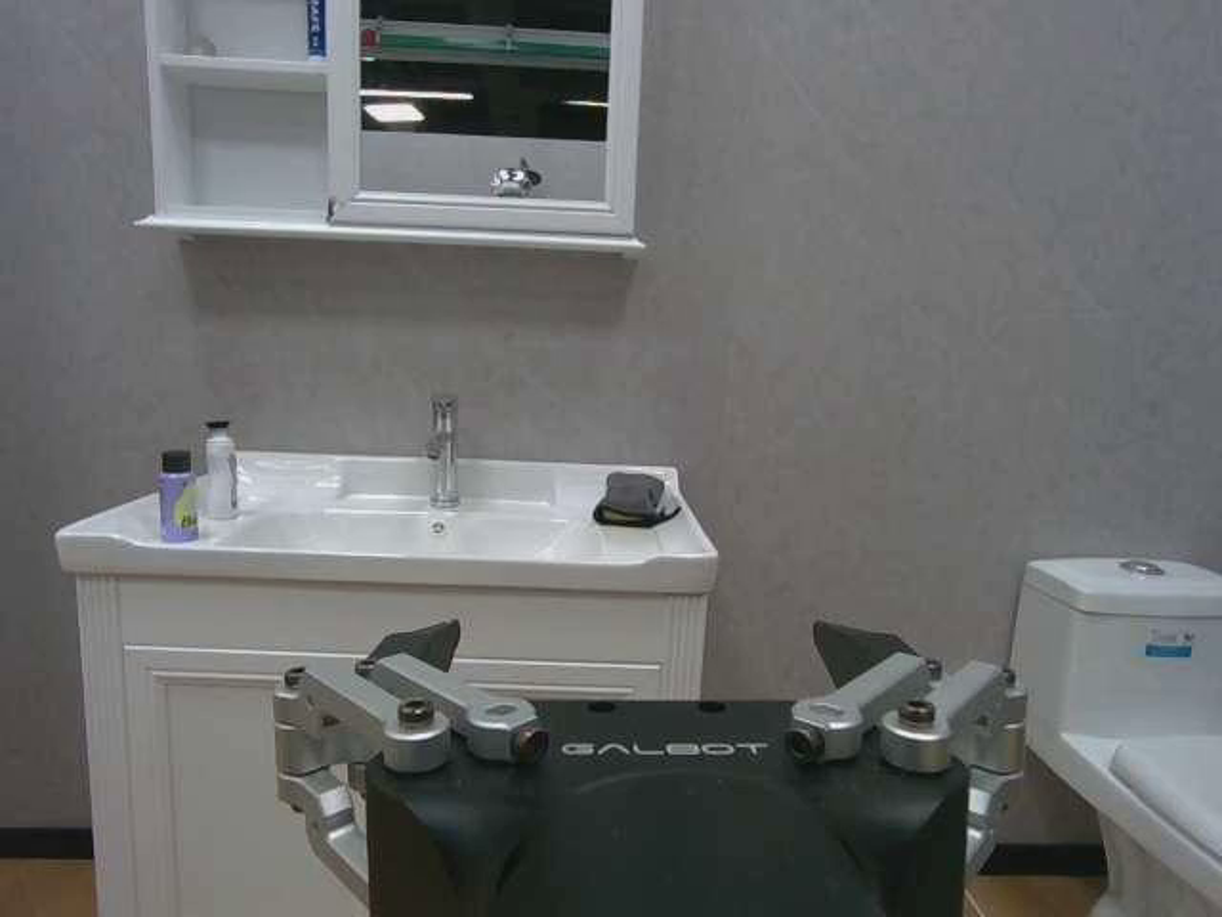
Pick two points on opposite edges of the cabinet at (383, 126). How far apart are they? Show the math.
Actual size ~ 74.8 cm
Edges: (151, 126), (638, 126)
Apparent size = 638 - 151 = 487 px
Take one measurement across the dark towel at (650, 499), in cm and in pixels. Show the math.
Actual size ~ 12.8 cm
Edges: (600, 499), (678, 499)
Apparent size = 678 - 600 = 78 px
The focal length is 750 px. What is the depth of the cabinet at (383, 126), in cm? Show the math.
Depth = focal length * actual size / apparent size = 750 * 74.8 / 487 = 115.2 cm
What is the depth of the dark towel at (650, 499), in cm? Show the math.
Depth = focal length * actual size / apparent size = 750 * 12.8 / 78 = 123.1 cm
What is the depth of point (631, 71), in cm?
113.1
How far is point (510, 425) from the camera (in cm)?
132.8
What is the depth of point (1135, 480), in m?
1.38
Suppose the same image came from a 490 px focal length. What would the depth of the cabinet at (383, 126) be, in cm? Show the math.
Depth = focal length * actual size / apparent size = 490 * 74.8 / 487 = 75.3 cm
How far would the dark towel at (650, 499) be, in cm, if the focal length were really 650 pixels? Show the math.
Depth = focal length * actual size / apparent size = 650 * 12.8 / 78 = 106.7 cm
